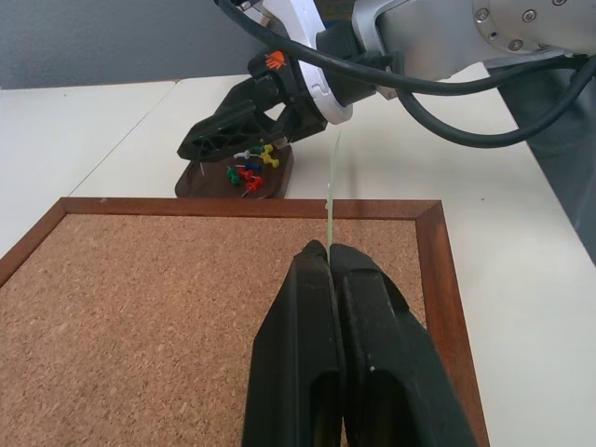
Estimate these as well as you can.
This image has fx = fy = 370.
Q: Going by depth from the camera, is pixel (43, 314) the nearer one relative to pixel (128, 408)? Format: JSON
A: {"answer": false}
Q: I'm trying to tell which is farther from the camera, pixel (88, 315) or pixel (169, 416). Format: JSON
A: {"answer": "pixel (88, 315)"}
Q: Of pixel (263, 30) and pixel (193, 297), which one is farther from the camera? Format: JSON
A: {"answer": "pixel (193, 297)"}
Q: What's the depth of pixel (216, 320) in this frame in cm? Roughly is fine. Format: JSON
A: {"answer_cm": 19}
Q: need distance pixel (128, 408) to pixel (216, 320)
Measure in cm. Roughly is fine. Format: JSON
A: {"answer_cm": 6}
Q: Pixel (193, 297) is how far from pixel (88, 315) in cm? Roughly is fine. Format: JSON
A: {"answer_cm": 6}
